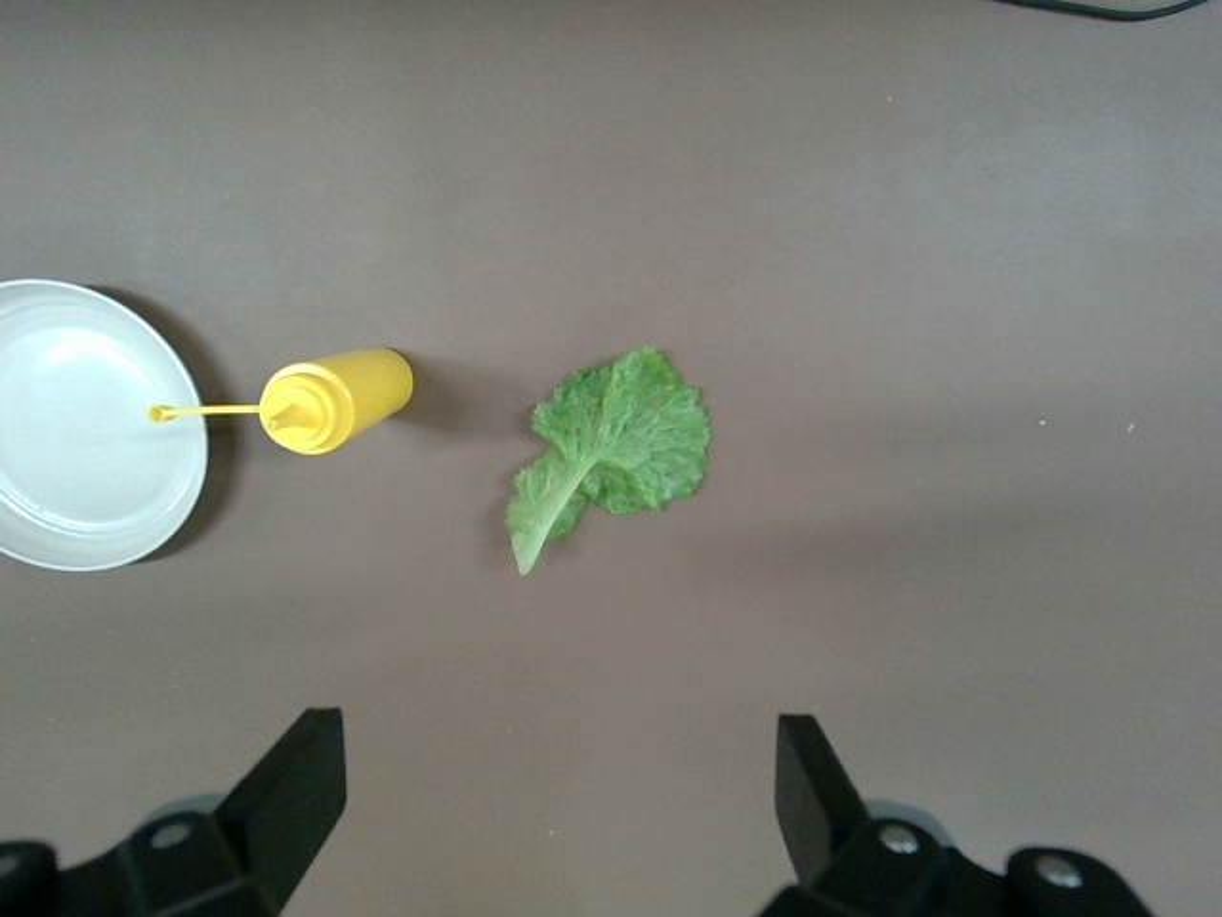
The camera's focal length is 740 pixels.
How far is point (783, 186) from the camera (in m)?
0.494
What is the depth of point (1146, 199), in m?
0.498
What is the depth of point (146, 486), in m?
0.520
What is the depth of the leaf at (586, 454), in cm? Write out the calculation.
Real size ≈ 14.2 cm
Edges: (515, 489), (700, 401)
Apparent size = √((700 − 515)² + (489 − 401)²) = 205 px
Distance from the camera = focal length × real size / apparent size = 740 × 14.2 / 205 = 51.3 cm
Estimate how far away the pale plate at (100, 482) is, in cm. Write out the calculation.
Real size ≈ 19.0 cm
Edges: (104, 297), (104, 568)
Apparent size = 568 − 297 = 271 px
Distance from the camera = focal length × real size / apparent size = 740 × 19.0 / 271 = 51.9 cm
